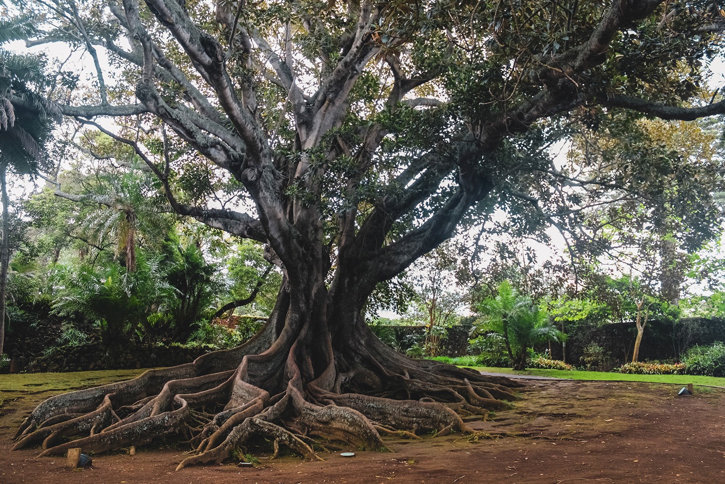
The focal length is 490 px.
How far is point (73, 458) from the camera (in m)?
4.943
